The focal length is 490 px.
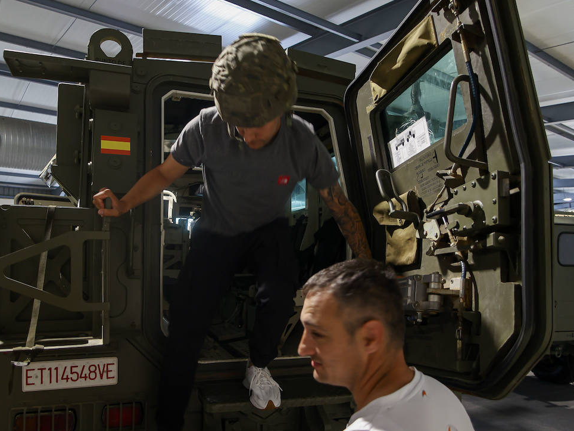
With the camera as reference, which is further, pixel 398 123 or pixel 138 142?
pixel 398 123

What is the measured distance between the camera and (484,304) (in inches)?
84.6

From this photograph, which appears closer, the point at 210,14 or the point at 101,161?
the point at 101,161

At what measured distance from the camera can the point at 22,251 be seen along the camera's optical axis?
200cm

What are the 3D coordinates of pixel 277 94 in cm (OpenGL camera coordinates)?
(-4, 48, -196)

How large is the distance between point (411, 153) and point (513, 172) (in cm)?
87

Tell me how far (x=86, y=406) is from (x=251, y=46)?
1679mm

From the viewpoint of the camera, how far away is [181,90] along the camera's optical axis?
265cm

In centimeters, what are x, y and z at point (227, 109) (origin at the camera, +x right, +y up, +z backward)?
(-24, 42, -195)

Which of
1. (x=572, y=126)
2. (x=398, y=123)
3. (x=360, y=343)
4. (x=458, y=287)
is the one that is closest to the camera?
(x=360, y=343)

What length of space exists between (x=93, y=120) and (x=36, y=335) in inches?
41.5

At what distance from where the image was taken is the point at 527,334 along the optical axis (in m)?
1.90

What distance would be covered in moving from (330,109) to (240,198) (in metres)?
1.12

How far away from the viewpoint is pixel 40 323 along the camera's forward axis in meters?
2.25

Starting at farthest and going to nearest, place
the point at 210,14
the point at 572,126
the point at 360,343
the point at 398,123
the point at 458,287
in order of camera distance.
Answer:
the point at 572,126, the point at 210,14, the point at 398,123, the point at 458,287, the point at 360,343

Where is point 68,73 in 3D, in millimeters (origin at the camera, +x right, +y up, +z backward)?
(-1063, 693, -2365)

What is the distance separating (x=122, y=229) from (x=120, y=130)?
1.59 feet

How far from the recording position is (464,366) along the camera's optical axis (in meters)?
2.25

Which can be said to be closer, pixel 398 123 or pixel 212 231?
pixel 212 231

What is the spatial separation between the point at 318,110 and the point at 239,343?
173cm

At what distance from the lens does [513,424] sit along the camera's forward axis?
492 centimetres

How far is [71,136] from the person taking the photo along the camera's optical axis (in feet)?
8.42

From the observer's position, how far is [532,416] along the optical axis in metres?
5.25
